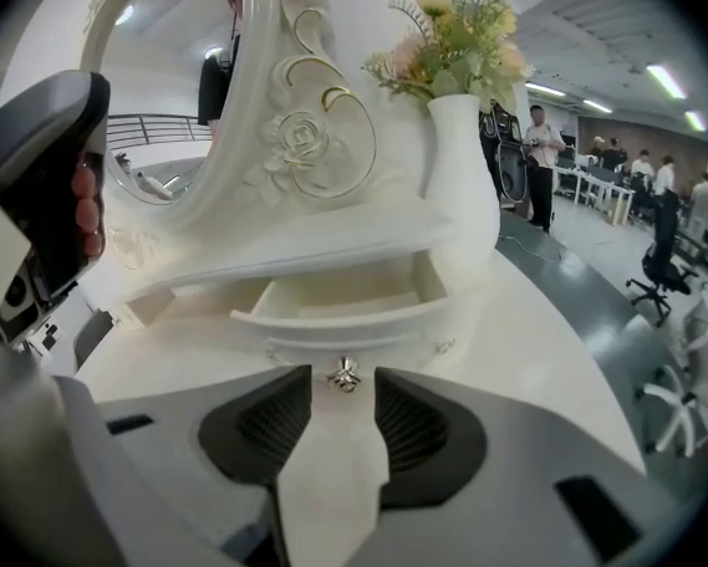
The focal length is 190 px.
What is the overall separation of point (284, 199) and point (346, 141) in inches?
4.51

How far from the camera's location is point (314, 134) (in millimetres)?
175

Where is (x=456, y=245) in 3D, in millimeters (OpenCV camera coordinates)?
(123, -45, 208)

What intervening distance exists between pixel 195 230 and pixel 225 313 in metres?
0.156

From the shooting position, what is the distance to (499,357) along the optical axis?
0.141 metres

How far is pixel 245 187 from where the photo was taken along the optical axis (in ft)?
0.740

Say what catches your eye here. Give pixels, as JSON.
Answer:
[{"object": "small drawer", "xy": [341, 297]}]

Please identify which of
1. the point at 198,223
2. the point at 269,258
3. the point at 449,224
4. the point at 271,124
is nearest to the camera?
the point at 449,224

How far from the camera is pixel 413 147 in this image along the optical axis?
0.657 ft

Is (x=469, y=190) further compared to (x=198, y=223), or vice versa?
(x=198, y=223)

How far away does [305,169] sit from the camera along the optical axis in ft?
0.669

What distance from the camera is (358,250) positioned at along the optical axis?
0.136 m

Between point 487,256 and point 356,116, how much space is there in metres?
0.234

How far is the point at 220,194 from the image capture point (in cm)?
22.4

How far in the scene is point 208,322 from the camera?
0.856ft

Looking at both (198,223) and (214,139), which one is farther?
(198,223)

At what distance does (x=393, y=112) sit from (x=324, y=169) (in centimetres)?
10.9

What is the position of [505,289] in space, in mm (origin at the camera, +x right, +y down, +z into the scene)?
(182, 8, 192)
